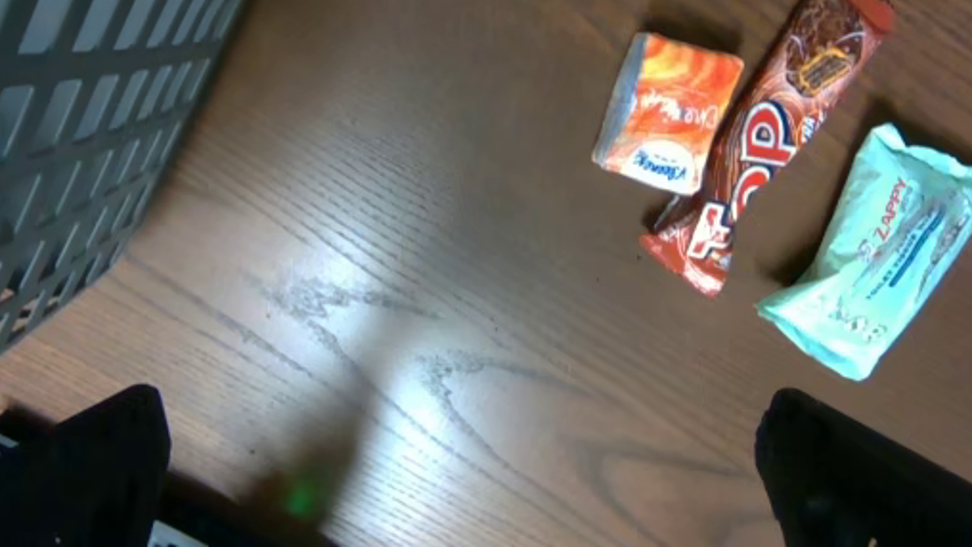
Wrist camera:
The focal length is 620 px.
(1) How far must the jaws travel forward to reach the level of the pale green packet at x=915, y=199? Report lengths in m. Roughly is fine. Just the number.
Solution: 0.21
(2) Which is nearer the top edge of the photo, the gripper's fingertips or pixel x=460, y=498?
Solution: the gripper's fingertips
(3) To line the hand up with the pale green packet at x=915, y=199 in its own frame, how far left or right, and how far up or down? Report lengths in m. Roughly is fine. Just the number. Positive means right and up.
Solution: (0.23, -0.06)
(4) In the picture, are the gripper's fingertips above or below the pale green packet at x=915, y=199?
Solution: below
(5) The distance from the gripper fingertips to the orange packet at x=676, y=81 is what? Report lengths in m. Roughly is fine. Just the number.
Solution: 0.26
